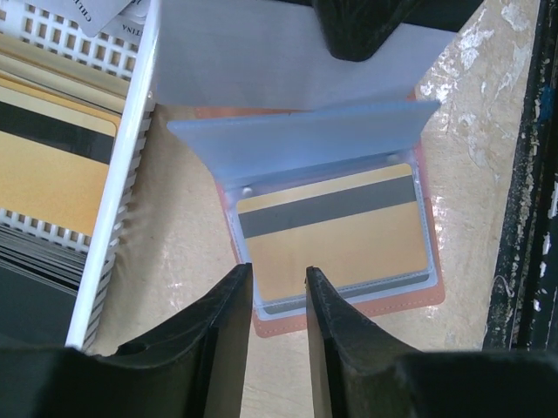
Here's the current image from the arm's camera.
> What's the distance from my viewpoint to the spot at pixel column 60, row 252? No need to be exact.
20 centimeters.
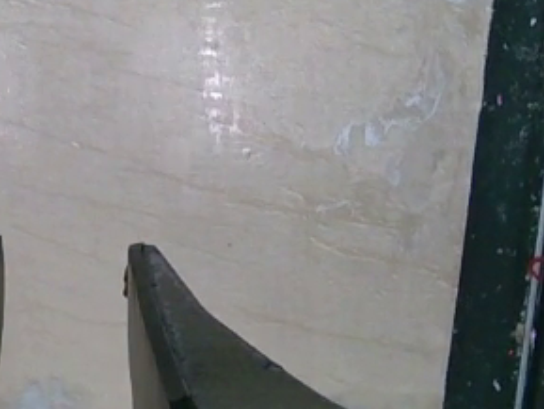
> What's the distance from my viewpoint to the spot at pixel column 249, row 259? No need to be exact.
28 centimeters.
